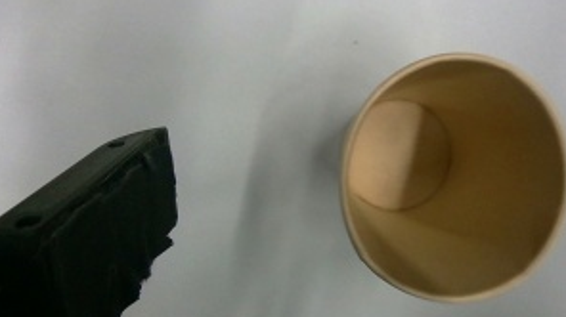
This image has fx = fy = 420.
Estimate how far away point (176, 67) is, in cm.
18.9
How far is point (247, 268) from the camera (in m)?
0.197
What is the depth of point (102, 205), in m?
0.067
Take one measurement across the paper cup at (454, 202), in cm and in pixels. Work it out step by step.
True span ~ 7.3 cm
Endpoints: (454, 54), (454, 300)
Apparent span = 300 - 54 = 246 px
